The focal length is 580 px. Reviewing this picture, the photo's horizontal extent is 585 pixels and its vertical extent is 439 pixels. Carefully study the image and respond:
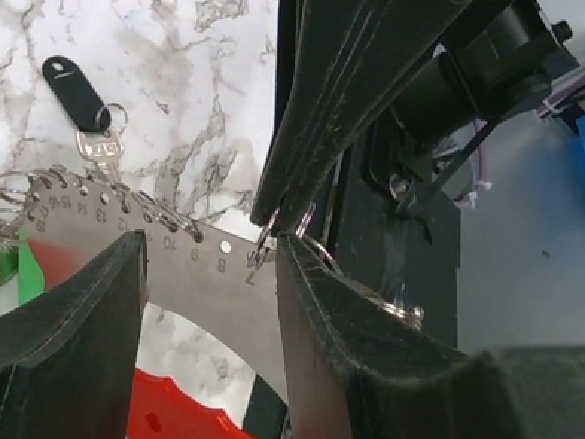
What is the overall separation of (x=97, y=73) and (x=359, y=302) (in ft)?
0.844

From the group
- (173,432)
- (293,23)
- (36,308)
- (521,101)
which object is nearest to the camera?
(36,308)

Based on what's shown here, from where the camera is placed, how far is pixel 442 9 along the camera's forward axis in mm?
126

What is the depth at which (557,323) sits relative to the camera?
56.1cm

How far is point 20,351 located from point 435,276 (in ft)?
1.339

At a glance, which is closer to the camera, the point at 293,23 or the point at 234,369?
the point at 293,23

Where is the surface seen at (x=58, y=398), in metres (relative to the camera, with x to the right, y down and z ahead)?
(-0.030, 0.023, 0.073)

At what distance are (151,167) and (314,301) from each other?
228 mm

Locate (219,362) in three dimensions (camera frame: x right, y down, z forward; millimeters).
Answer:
(-37, 70, 293)

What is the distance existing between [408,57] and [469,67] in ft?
1.080

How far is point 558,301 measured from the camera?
0.583 metres

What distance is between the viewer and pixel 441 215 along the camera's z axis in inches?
19.63

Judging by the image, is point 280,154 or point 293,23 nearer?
point 280,154

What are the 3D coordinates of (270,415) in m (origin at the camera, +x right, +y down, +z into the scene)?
(-0.012, 0.099, 0.303)

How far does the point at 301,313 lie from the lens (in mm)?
97

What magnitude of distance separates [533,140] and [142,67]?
54.7 centimetres

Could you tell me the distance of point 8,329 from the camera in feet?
0.273

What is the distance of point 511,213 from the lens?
596mm

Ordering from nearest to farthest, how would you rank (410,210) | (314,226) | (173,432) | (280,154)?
(280,154) < (173,432) < (314,226) < (410,210)

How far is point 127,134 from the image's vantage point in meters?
0.307

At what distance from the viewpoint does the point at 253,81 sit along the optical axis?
403 millimetres

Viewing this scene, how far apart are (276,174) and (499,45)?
322 millimetres

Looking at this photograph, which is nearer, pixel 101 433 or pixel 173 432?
pixel 101 433
